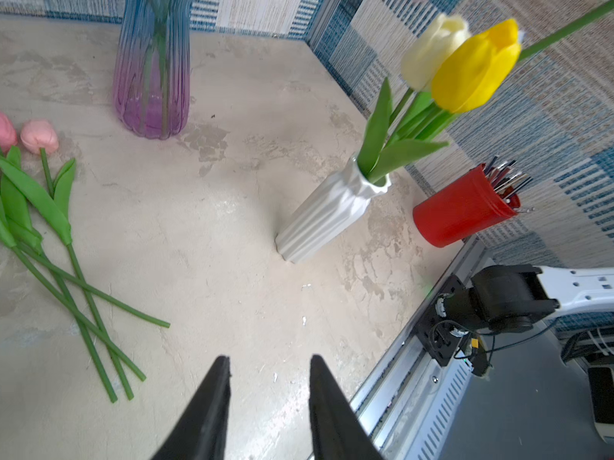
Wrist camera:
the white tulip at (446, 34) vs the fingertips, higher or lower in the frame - Higher.
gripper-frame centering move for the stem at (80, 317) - 192 millimetres left, 109 millimetres down.
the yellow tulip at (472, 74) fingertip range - 177 millimetres.
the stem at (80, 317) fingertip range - 256 millimetres.
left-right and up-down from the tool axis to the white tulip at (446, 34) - 109 millimetres right, 114 millimetres up.
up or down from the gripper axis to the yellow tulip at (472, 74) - Up.
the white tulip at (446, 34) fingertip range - 205 millimetres.
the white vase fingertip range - 216 millimetres.
